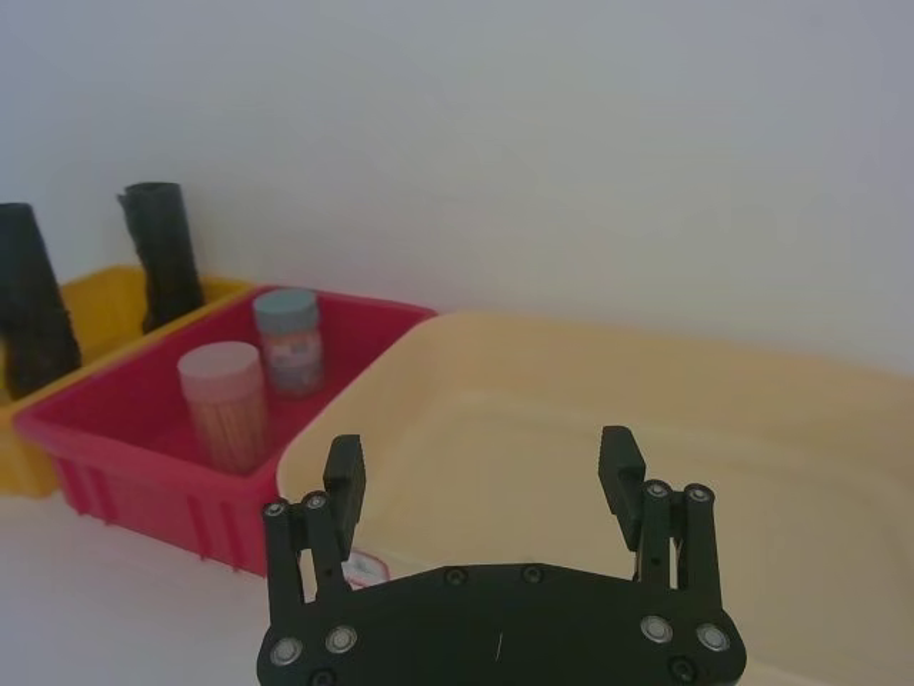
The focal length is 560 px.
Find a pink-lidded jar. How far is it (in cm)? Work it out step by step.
Position in the image: (220, 372)
Endpoints: (191, 414), (264, 402)
Size in the image = sqrt((264 - 191)**2 + (414 - 402)**2) = 74 px
Actual size ~ 4.6 cm
Depth = focal length * actual size / size in the image = 560 * 4.6 / 74 = 34.8 cm
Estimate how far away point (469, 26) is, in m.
0.378
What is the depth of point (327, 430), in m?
0.312
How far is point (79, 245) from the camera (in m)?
0.595
